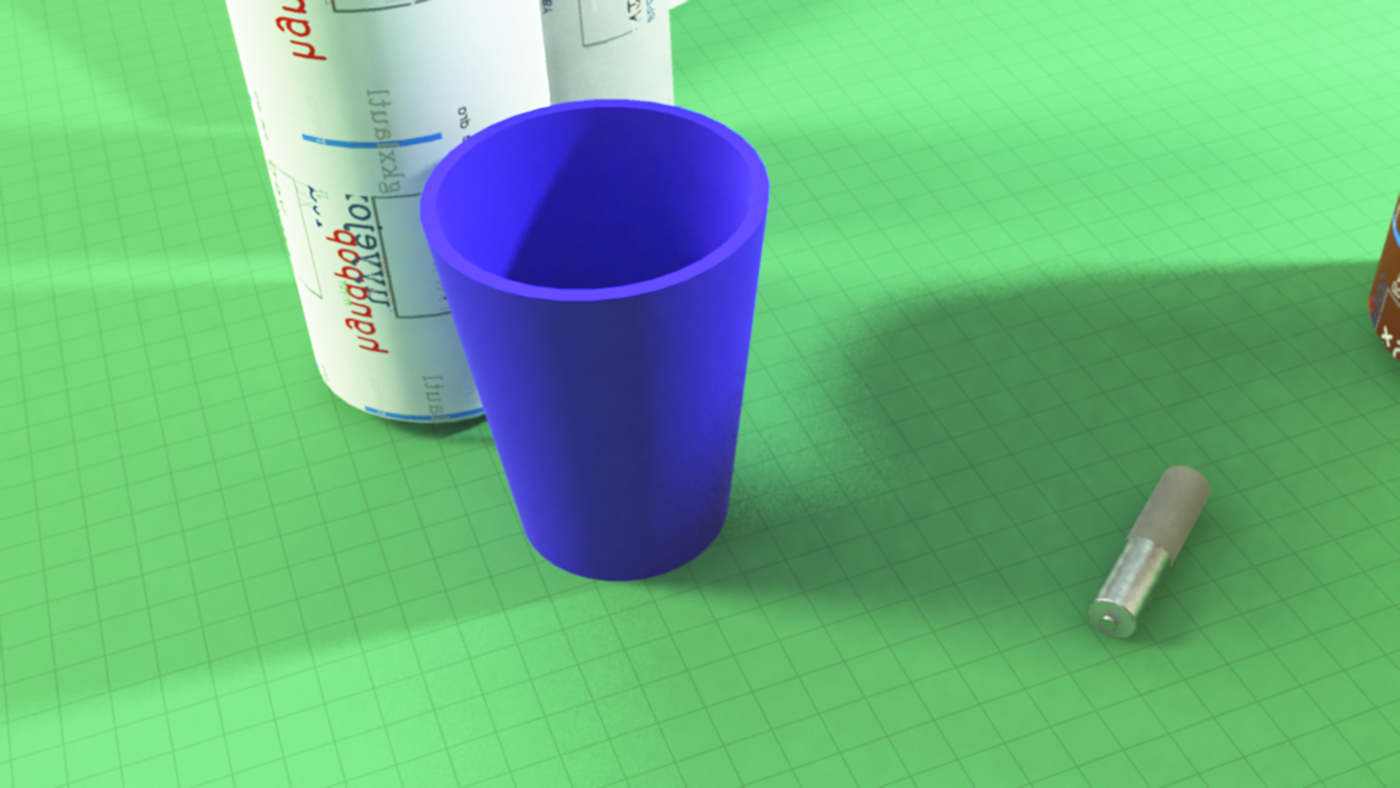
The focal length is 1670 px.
(1) distance from camera to the battery at column 1148, row 553 in centimetres? No need to be exact. Just the number.
Solution: 34
(2) Tell me if the cup at column 607, row 364 is beyond 57cm from the camera. (yes/no)
Solution: No.
(3) is the spot at column 986, row 725 nearer to camera compared to the spot at column 71, row 207
(yes/no)
Solution: Yes.
(4) What distance separates the spot at column 273, row 36 from the camera in centimetres? No need to be exact. Just the number.
Solution: 32
